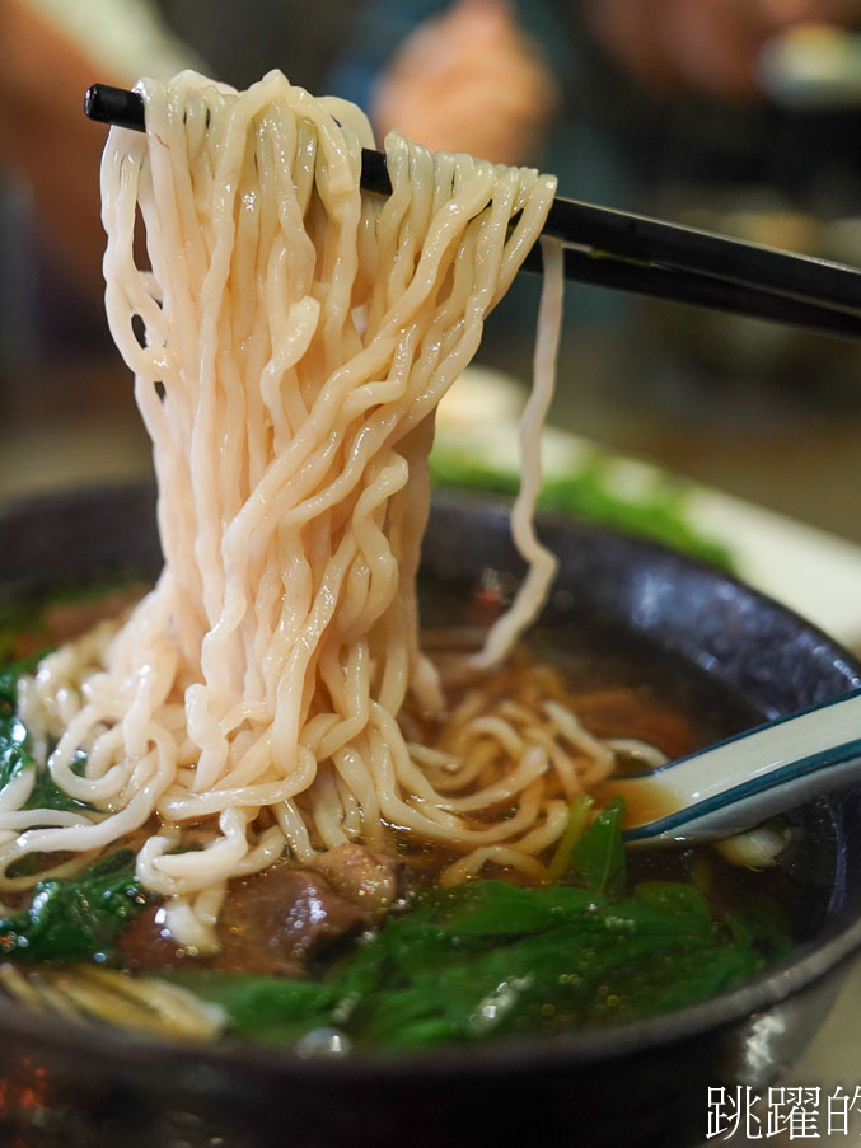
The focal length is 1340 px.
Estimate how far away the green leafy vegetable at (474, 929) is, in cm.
19.5
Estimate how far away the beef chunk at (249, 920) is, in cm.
20.1
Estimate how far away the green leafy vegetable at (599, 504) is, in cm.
41.0
